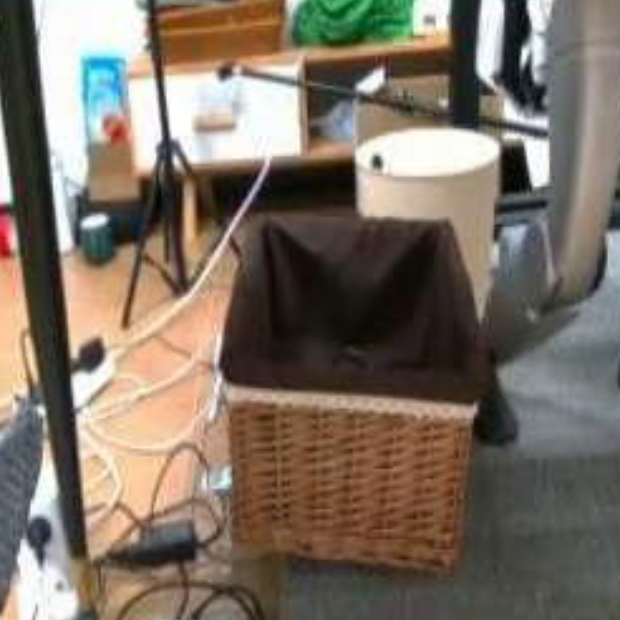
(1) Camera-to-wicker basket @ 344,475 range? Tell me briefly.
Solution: The wicker basket @ 344,475 sits about 100.8 centimeters away.
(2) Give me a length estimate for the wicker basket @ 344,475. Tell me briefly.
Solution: Around 28.8 centimeters long.
